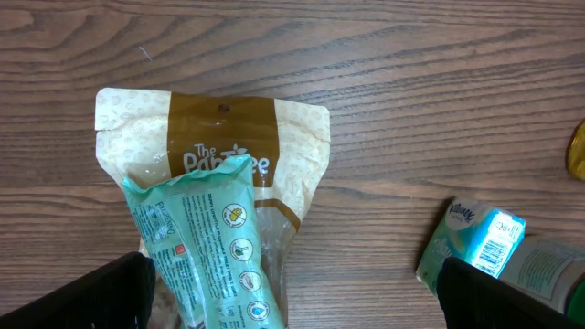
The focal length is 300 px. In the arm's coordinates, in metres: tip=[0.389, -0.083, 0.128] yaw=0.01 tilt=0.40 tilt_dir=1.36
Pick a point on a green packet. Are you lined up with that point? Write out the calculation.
Green packet: pixel (194, 213)
Where the gripper would land: (277, 206)
Offset right in the image ≈ -0.046 m
Offset up in the image ≈ 0.003 m
Image right, in the arm's axes = (cos(yaw), sin(yaw)) = (cos(0.01), sin(0.01)) = (1.000, 0.010)
Image up, in the arm's axes = (-sin(yaw), cos(yaw)) = (-0.010, 1.000)
Move = offset right · image right + offset up · image up = -0.046 · (1.000, 0.010) + 0.003 · (-0.010, 1.000) = (-0.046, 0.003) m
Target = tip + move = (0.389, -0.083) + (-0.046, 0.003) = (0.343, -0.080) m
Distance to move = √((-0.046)² + 0.003²) = 0.046 m
Lined up (within 0.02 m)? 0.046 ≥ 0.02, so no
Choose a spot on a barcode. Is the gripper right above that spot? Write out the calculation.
Barcode: pixel (494, 252)
Where the gripper would land: (277, 206)
Offset right in the image ≈ 0.140 m
Offset up in the image ≈ -0.028 m
Image right, in the arm's axes = (cos(yaw), sin(yaw)) = (cos(0.01), sin(0.01)) = (1.000, 0.010)
Image up, in the arm's axes = (-sin(yaw), cos(yaw)) = (-0.010, 1.000)
Move = offset right · image right + offset up · image up = 0.140 · (1.000, 0.010) + (-0.028) · (-0.010, 1.000) = (0.140, -0.027) m
Target = tip + move = (0.389, -0.083) + (0.140, -0.027) = (0.529, -0.110) m
Distance to move = √(0.140² + (-0.027)²) = 0.143 m
Lined up (within 0.02 m)? 0.143 ≥ 0.02, so no
